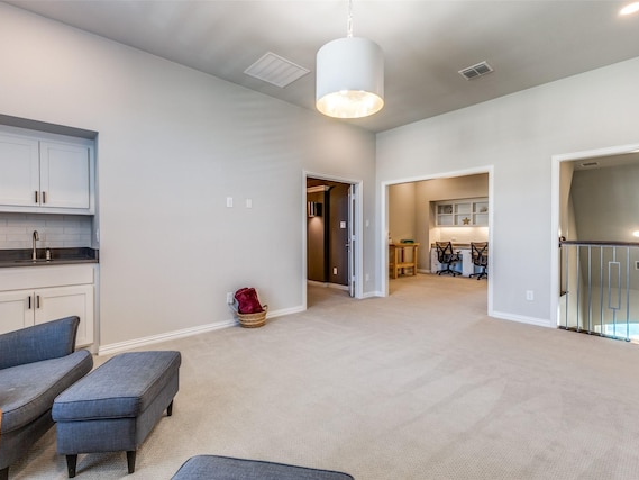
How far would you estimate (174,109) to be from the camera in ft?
11.2

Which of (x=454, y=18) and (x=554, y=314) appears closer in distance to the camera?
(x=454, y=18)

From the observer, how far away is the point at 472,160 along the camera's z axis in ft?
14.7

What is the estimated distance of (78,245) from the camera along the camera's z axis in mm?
3289

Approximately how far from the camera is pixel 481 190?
830cm

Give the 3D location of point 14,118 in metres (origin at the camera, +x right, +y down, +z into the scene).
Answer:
(-2.52, -1.00, 2.64)

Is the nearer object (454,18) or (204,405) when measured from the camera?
(204,405)

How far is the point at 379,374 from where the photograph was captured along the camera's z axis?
99.7 inches

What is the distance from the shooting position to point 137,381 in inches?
62.2

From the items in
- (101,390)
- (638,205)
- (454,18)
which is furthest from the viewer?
(638,205)

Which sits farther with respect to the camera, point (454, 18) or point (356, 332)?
point (356, 332)

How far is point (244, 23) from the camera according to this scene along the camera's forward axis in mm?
2736

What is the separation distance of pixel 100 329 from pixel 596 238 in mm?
9281

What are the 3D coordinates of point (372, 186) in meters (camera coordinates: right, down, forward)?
(0.95, -0.97, 5.66)

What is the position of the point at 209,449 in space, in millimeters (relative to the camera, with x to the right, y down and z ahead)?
(-586, 1116, 1690)

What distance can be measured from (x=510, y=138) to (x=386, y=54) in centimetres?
213

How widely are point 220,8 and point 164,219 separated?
79.5 inches

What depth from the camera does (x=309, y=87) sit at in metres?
3.88

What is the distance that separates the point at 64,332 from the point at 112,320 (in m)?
1.15

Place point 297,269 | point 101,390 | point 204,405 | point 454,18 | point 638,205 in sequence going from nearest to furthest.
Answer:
point 101,390 < point 204,405 < point 454,18 < point 297,269 < point 638,205

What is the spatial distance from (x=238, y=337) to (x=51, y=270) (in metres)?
1.79

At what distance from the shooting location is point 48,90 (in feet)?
9.00

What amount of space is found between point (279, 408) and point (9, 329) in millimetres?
2332
